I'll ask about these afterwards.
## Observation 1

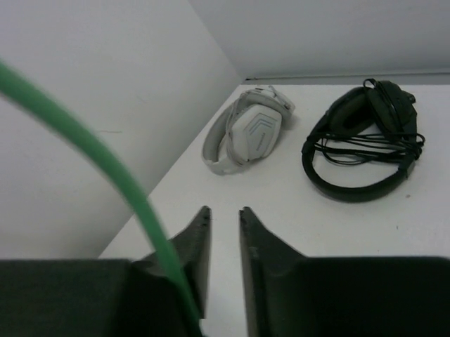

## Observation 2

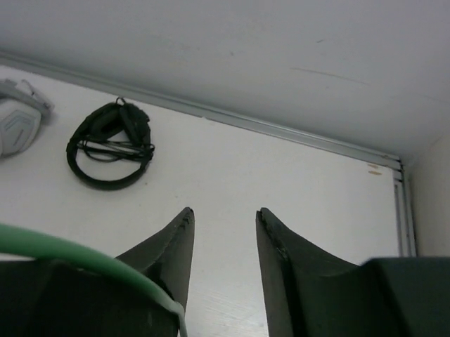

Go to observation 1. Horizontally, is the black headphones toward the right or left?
right

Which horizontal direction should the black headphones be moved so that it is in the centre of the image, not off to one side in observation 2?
right

